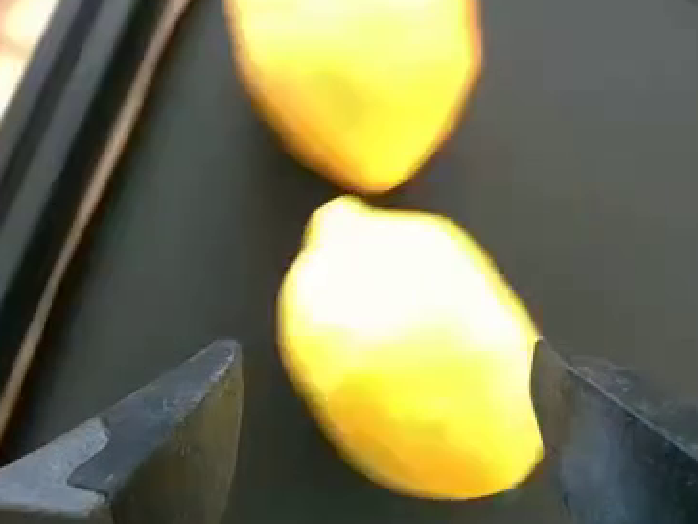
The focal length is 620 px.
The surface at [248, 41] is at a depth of 14.2 cm.
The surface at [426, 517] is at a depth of 16.2 cm.
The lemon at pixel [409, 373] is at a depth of 12.4 cm.
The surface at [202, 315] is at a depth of 17.0 cm.
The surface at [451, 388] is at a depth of 12.5 cm.
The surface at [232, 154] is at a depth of 18.1 cm.
